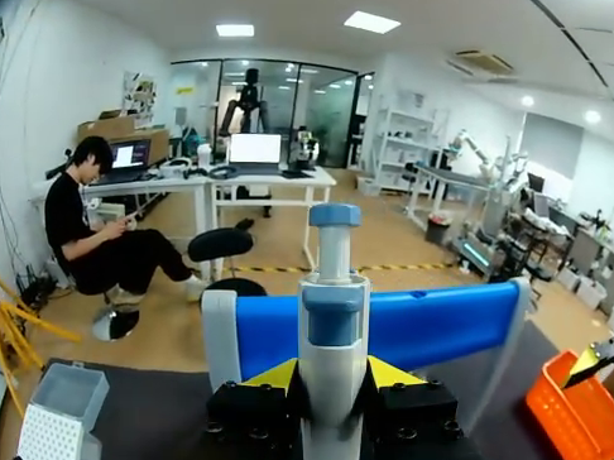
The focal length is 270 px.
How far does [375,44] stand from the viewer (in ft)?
11.834

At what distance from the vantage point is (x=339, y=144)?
18.473 feet

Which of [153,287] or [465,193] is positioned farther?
[465,193]

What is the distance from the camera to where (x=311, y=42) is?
4.042 m

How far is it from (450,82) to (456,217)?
8.704ft

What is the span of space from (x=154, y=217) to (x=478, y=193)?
15.756 feet

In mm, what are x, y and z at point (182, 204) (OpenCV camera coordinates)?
(-1571, -356, 3132)

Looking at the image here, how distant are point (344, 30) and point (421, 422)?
4.469 m

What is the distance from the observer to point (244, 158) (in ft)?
5.911

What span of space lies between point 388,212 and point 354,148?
2.608 metres

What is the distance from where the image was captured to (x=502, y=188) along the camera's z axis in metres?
2.264

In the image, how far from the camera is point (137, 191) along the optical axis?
1403mm

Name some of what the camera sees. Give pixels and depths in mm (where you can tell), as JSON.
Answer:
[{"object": "pipette", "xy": [330, 310], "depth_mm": 76}, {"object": "tip box", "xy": [62, 429]}]

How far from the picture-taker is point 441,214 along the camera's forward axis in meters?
2.803

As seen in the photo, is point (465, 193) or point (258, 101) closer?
point (258, 101)

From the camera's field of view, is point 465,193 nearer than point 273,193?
No

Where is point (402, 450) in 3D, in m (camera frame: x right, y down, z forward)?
(0.024, 0.057, 0.049)

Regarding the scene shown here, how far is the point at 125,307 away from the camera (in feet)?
4.555
